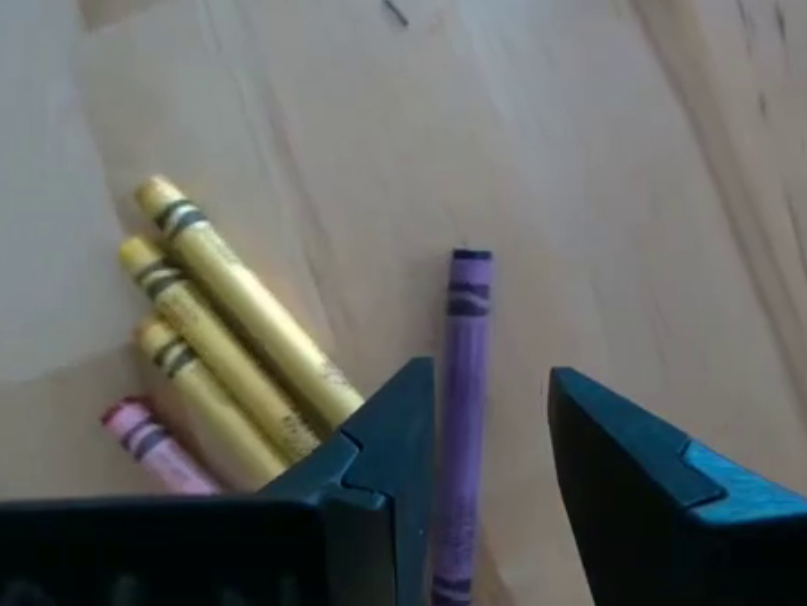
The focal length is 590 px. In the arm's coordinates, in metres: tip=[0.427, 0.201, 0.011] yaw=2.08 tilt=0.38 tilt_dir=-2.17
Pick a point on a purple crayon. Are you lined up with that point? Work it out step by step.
Purple crayon: at (463, 412)
Where the gripper would land: (514, 375)
Gap right in the image ≈ -0.010 m
Gap up in the image ≈ -0.007 m
Image right, in the arm's axes = (cos(yaw), sin(yaw)) = (cos(2.08), sin(2.08)) = (-0.487, 0.873)
Image up, in the arm's axes = (-sin(yaw), cos(yaw)) = (-0.873, -0.487)
Move = gap right × image right + gap up × image up = -0.010 × (-0.487, 0.873) + (-0.007) × (-0.873, -0.487) = (0.011, -0.005) m
New position = tip + move = (0.427, 0.201) + (0.011, -0.005) = (0.438, 0.196) m
Distance to move = √(0.011² + (-0.005)²) = 0.012 m
Lined up (within 0.02 m)? 0.012 < 0.02, so yes
